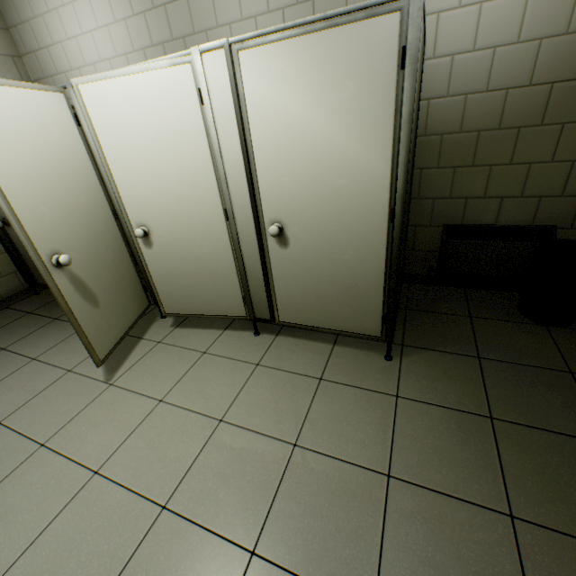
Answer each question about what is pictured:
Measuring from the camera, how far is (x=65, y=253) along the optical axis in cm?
188

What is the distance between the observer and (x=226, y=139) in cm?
173

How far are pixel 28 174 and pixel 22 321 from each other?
2.31m

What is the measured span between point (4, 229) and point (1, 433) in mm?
2440

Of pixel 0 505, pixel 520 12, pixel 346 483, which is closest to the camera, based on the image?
pixel 346 483

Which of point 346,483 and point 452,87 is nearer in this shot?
point 346,483

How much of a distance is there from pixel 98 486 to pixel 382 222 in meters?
2.11

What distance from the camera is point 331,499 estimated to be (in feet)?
4.48

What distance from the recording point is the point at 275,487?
56.7 inches

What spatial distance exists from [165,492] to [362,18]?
241 centimetres

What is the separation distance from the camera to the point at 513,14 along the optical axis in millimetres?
1845

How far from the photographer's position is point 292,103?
1504mm

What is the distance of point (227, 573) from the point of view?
118cm

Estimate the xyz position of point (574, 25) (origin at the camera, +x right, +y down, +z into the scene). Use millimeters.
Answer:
(1765, -1615, 1773)

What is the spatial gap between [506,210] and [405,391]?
1.75 metres

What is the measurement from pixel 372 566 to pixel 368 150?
185 centimetres

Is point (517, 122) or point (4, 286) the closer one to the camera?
point (517, 122)

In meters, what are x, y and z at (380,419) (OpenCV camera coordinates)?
(0.54, 0.78, 1.69)

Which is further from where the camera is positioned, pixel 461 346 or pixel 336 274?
pixel 461 346

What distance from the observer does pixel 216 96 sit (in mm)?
1630

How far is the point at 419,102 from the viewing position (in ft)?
7.34

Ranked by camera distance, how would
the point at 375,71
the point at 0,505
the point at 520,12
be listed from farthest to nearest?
the point at 520,12, the point at 0,505, the point at 375,71

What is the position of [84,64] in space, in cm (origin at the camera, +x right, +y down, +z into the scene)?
(-224, -246, 317)
